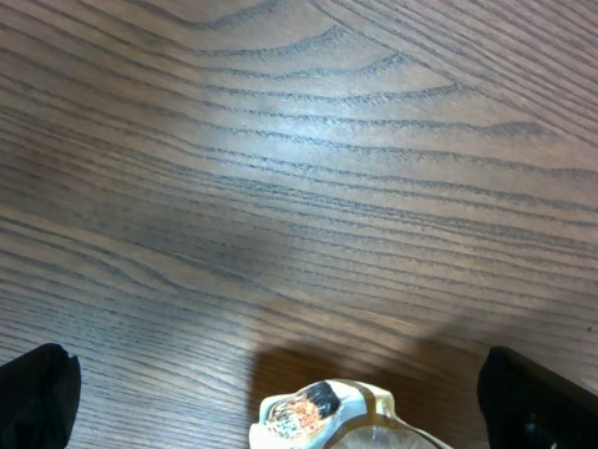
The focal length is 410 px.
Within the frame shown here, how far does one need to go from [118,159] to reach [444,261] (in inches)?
6.59

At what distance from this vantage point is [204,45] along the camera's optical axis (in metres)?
0.166

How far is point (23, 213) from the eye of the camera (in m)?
0.162

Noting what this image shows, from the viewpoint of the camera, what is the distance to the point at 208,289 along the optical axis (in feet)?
0.624

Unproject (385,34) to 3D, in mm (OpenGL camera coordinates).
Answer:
(38, 85, -184)

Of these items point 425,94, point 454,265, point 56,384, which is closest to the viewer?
point 56,384

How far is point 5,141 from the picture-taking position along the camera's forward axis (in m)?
0.155

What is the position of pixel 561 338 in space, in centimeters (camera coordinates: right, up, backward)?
(15.4, -6.7, -25.0)

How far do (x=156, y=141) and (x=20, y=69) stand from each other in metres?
0.059

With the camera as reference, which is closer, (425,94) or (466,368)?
(425,94)

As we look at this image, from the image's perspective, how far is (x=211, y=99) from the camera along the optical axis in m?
0.172

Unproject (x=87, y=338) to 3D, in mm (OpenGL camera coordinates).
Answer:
(-99, -53, -181)

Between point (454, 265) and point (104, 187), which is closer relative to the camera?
point (104, 187)

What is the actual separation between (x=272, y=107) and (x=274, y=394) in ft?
0.475

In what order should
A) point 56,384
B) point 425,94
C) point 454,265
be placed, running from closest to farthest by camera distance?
1. point 56,384
2. point 425,94
3. point 454,265

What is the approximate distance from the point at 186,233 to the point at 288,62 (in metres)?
0.088

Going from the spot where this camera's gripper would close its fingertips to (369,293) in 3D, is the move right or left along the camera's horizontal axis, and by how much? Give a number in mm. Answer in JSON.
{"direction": "right", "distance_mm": 45}

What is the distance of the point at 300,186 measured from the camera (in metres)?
0.190

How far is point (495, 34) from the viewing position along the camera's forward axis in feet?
0.647

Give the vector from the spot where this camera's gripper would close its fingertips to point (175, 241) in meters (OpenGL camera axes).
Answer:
(-0.048, 0.026, -0.087)

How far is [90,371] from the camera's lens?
0.185 meters

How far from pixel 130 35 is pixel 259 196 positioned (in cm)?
8.6

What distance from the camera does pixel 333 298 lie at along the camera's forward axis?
0.207 meters

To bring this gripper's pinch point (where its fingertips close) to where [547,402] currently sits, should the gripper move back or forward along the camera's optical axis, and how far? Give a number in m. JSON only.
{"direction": "back", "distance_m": 0.019}

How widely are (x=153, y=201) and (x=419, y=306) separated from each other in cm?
14.6

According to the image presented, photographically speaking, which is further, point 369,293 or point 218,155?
point 369,293

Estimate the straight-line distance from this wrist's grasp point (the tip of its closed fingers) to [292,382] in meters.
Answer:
0.128
